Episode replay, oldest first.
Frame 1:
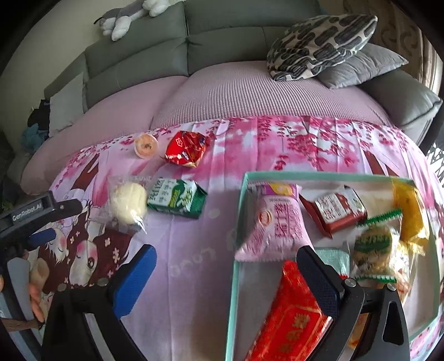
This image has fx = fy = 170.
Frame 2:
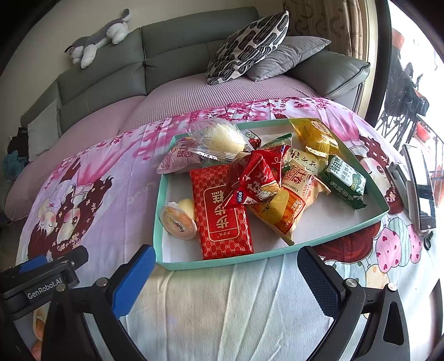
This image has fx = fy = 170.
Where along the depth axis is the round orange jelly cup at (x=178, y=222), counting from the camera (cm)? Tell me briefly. 18.2 cm or so.
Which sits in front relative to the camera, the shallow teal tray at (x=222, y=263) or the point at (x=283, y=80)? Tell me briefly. The shallow teal tray at (x=222, y=263).
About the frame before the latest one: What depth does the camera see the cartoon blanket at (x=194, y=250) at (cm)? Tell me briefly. Roughly 18.2 cm.
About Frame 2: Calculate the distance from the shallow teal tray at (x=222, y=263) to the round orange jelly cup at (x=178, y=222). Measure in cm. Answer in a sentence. I'd say 6.6 cm.
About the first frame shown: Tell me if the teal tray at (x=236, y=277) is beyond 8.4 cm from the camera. Yes.
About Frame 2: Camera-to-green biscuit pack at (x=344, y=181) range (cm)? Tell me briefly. Maybe 17.9 cm.
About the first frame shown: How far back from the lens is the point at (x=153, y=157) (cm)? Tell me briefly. Maybe 28.8 cm.
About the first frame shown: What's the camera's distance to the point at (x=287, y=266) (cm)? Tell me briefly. Estimated at 12.3 cm.
